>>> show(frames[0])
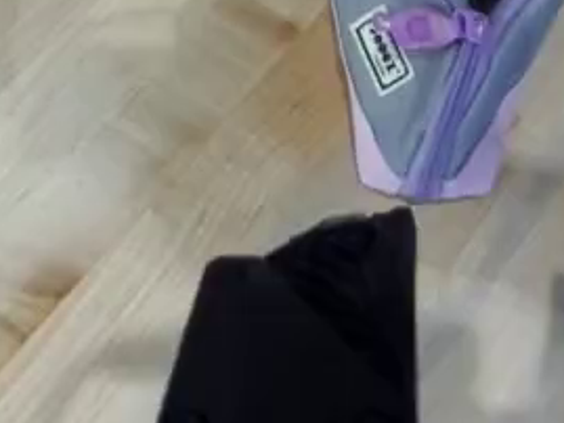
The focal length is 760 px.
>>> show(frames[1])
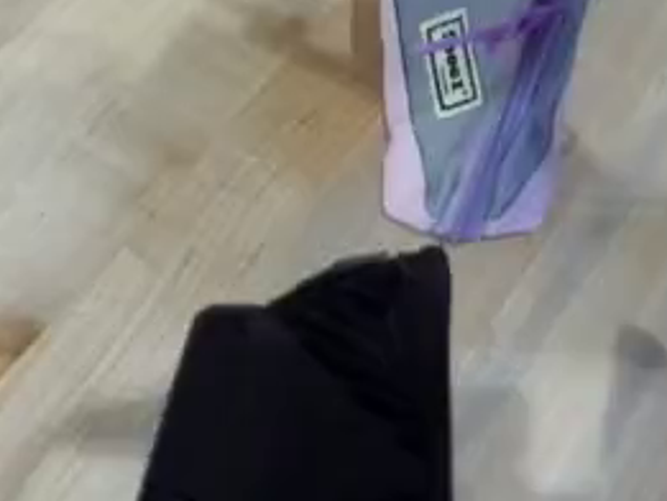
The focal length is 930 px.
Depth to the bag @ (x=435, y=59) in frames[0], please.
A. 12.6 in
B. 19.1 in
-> A
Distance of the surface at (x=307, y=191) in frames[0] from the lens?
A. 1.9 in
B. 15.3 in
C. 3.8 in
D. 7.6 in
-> B
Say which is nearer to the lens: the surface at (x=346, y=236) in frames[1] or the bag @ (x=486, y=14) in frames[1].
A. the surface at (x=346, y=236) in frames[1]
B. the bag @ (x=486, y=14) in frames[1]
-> B
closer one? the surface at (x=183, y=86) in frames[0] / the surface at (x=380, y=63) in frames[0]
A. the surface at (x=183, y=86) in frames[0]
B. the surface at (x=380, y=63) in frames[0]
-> B
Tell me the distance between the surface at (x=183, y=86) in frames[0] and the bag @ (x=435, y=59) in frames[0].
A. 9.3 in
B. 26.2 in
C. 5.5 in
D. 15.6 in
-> C
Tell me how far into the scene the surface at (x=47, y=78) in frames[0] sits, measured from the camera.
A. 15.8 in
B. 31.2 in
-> A
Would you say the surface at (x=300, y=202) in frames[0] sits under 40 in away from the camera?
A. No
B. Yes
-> B
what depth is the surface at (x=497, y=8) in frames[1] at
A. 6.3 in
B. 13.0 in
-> B
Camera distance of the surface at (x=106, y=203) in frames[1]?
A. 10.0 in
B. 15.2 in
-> B
